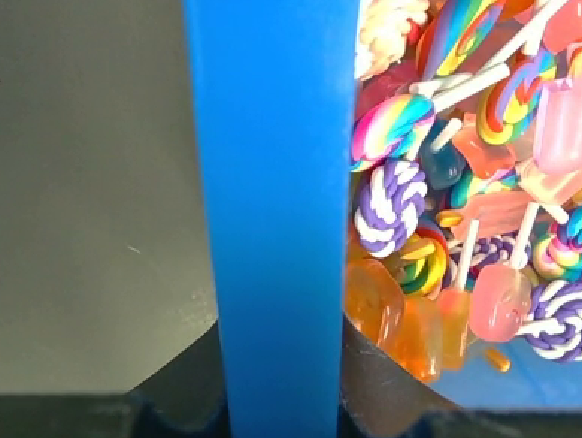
the camera and the surface at [500, 157] less than 300 millimeters apart? Return a boolean.
=> True
the depth at the surface at [44, 250]?
=> The range from the camera to the surface at [44, 250] is 193 millimeters.
From where this photo was taken, how far away is the surface at [297, 310]?
=> From the viewpoint of this photo, the surface at [297, 310] is 60 millimeters away.
Say the depth of the surface at [197, 57].
=> The camera is separated from the surface at [197, 57] by 48 millimeters.
farther from camera: the surface at [63, 213] or the surface at [358, 295]?
=> In terms of distance to the camera, between the surface at [63, 213] and the surface at [358, 295] the larger belongs to the surface at [63, 213].
Estimate the camera's range to the surface at [375, 88].
=> The range from the camera to the surface at [375, 88] is 143 millimeters.
Based on this photo, what's the distance between the surface at [500, 157] and the surface at [375, 88]?
=> A straight line from the surface at [500, 157] to the surface at [375, 88] would be 38 millimeters long.
